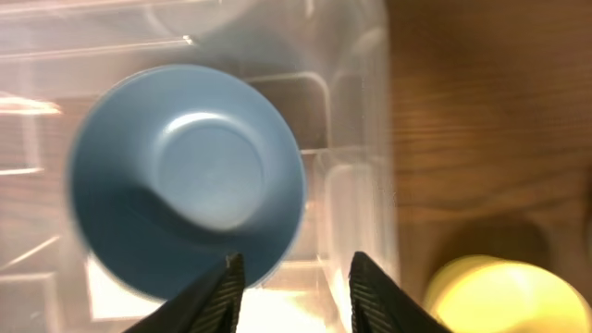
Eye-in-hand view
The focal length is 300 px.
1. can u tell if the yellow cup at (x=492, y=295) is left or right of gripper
right
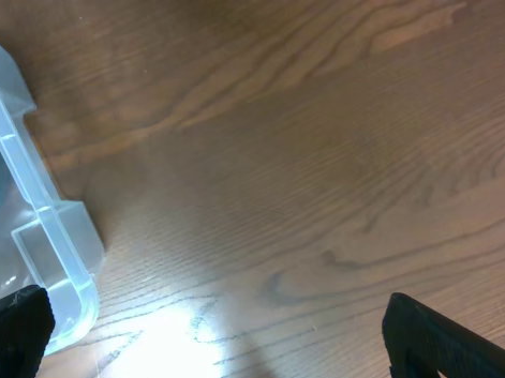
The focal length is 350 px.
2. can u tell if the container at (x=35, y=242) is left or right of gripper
left
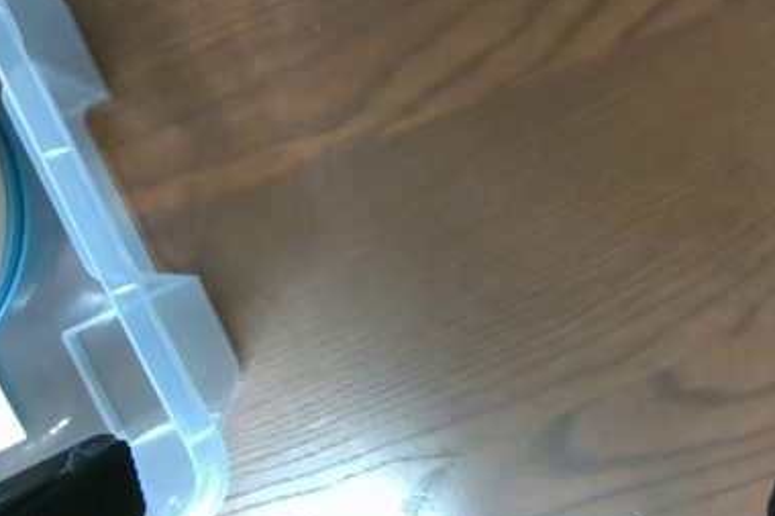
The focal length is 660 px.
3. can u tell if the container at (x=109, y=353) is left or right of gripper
left
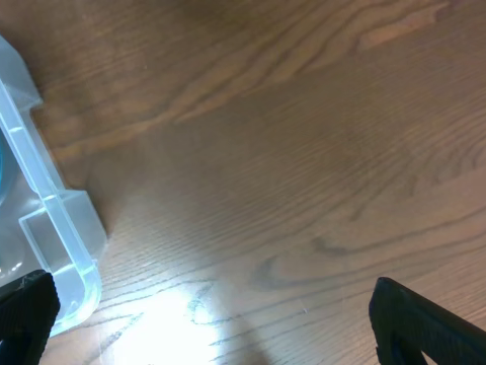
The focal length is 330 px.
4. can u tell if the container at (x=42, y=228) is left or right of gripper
left
